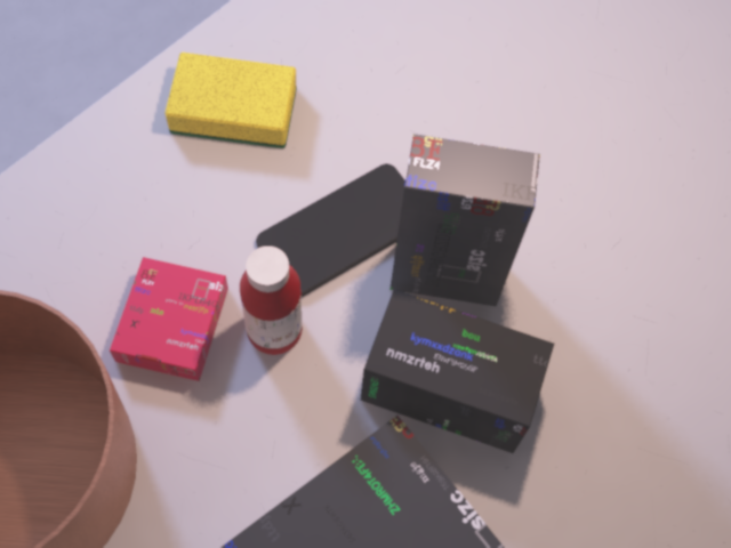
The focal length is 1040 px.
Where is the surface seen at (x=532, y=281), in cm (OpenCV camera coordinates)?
(14.1, 0.6, 88.0)

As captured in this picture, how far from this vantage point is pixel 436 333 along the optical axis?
2.545ft

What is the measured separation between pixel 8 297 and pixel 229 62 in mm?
304

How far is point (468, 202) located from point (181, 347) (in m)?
0.258

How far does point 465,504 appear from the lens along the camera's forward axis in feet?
2.509

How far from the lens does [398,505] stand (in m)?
0.763

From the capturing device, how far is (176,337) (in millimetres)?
818

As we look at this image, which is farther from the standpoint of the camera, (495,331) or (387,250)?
(387,250)

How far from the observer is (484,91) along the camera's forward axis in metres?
0.958

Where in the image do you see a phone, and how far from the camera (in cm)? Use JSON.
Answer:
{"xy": [340, 227], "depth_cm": 88.5}

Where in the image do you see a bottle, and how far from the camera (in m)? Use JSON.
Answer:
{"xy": [271, 301], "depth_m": 0.758}

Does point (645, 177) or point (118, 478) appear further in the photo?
point (645, 177)

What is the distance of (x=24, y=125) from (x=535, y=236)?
1278 mm

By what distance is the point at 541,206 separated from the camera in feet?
2.986

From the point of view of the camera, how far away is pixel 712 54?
0.986 meters

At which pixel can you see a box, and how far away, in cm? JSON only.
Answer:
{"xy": [463, 218], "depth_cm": 74.0}

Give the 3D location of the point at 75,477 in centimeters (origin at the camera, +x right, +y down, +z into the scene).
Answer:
(-21.9, 15.4, 79.3)

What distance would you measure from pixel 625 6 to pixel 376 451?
1.686 feet

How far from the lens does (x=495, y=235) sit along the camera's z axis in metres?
0.755

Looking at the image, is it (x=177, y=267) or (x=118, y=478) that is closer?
(x=118, y=478)
